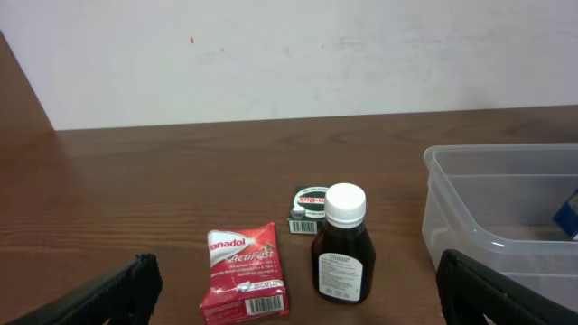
[request] Which direction, left or right, would the red Panadol pack need to go to end up on the other side of the white cap at (344, 195) as seen by the camera?
[reply] right
[request] Suppose the white cap at (344, 195) is to be moved into the red Panadol pack's column of the photo. Is the needed shift toward the right?
[reply] no
[request] Suppose the image is rotated 180 degrees. Which of the red Panadol pack or the white cap at (344, 195) would end up nearer the bottom edge?
[reply] the white cap
